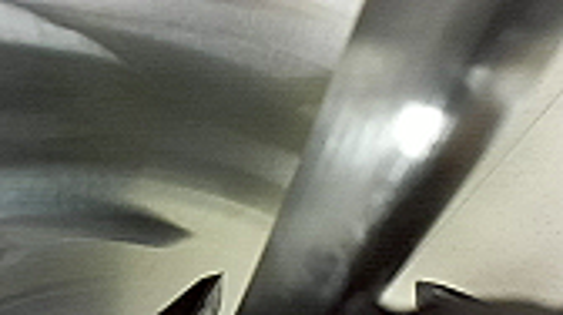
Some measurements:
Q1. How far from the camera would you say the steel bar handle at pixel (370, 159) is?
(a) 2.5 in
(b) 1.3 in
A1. a

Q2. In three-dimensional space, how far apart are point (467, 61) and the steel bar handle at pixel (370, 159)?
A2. 1.0 in

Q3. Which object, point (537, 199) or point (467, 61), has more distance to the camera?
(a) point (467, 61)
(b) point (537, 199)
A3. b

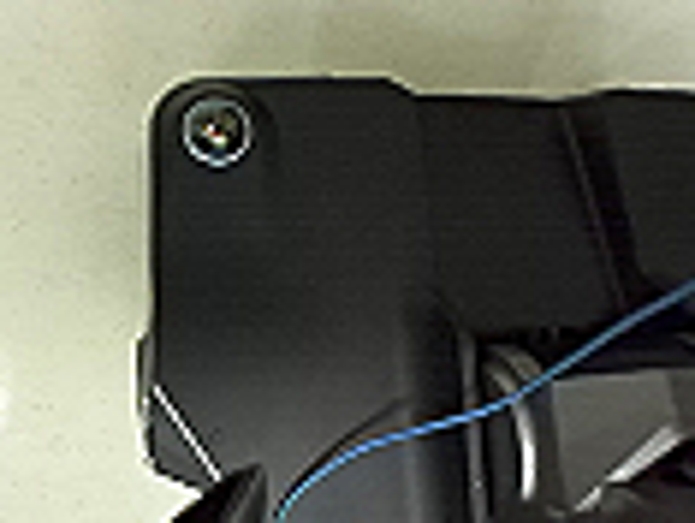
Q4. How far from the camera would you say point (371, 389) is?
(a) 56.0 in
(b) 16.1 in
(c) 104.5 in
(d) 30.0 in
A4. b

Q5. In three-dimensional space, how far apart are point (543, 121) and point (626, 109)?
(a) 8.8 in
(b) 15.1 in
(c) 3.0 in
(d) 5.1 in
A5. c

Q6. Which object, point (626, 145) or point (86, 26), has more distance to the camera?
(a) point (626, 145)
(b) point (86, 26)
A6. b

